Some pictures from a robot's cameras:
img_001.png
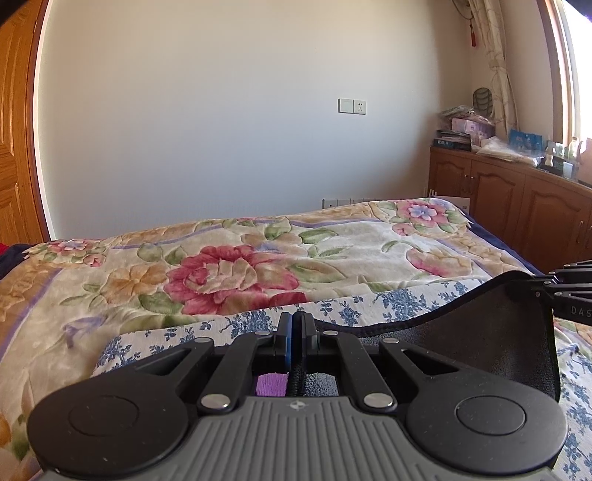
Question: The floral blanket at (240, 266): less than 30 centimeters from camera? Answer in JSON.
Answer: {"answer": false}

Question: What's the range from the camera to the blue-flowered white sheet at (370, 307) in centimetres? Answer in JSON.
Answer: {"answer_cm": 39.3}

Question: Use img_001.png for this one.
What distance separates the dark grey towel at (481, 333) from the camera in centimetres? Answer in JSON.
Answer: {"answer_cm": 19.3}

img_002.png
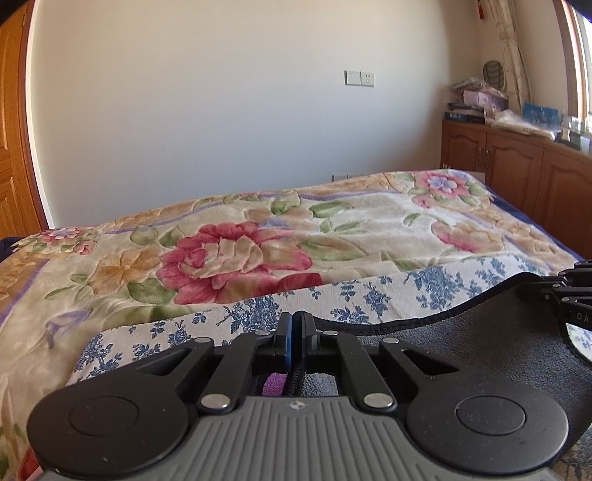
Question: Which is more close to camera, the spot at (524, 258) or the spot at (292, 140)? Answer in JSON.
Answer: {"answer": "spot at (524, 258)"}

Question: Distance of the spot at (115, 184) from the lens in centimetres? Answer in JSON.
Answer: {"answer_cm": 120.7}

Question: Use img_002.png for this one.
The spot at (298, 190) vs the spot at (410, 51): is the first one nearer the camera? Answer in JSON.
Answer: {"answer": true}

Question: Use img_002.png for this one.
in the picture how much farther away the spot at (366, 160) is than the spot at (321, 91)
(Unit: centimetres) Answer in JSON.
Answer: {"answer_cm": 22.6}

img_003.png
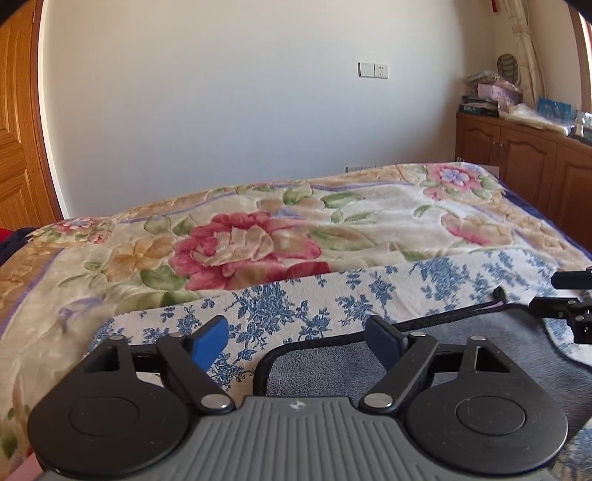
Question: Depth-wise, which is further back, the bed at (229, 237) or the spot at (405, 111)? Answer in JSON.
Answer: {"answer": "spot at (405, 111)"}

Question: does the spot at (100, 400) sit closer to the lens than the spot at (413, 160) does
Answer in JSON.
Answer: {"answer": true}

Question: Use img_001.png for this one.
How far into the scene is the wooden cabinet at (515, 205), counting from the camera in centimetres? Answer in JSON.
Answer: {"answer_cm": 100.7}

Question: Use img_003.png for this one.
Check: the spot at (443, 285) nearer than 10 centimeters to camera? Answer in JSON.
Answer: {"answer": false}

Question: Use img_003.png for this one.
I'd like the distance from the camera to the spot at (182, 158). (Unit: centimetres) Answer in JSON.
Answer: {"answer_cm": 128.0}

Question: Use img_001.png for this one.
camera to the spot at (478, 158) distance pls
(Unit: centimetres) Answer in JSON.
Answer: {"answer_cm": 118.9}

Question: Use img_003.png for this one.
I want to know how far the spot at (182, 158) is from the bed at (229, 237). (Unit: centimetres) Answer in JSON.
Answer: {"answer_cm": 102.9}

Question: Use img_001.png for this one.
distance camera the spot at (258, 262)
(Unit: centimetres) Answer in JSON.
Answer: {"answer_cm": 57.4}

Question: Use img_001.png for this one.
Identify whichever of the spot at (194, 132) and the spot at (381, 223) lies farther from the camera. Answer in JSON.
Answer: {"answer": "spot at (194, 132)"}

